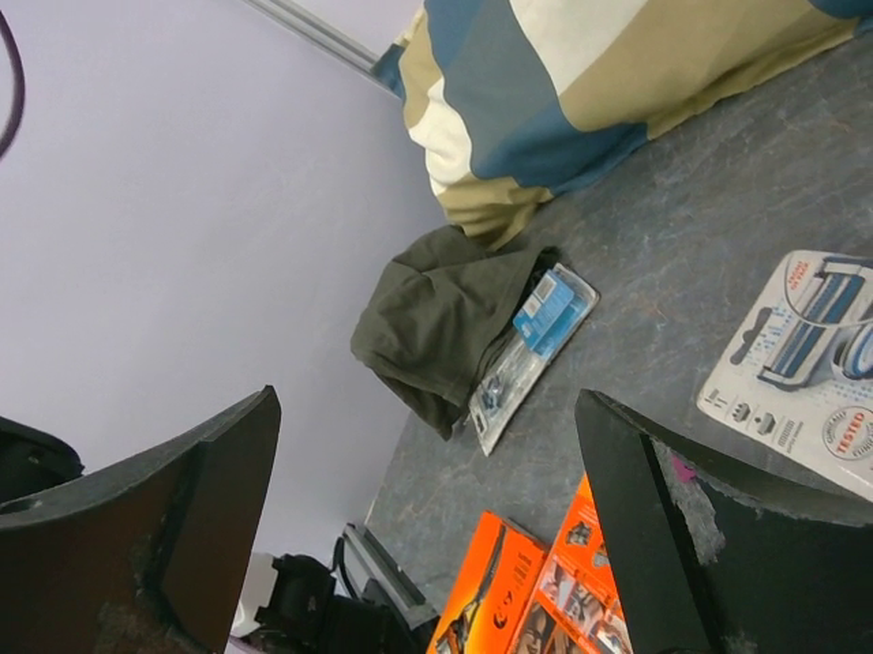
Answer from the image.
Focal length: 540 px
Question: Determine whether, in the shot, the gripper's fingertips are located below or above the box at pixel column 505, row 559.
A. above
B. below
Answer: A

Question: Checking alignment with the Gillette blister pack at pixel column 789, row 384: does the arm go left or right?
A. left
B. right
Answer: B

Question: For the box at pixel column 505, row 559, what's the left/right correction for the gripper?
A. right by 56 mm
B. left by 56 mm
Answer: A

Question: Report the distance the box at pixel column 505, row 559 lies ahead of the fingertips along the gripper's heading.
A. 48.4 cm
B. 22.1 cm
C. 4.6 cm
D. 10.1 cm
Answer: C

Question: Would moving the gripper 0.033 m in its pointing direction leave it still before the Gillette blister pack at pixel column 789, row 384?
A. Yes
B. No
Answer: A

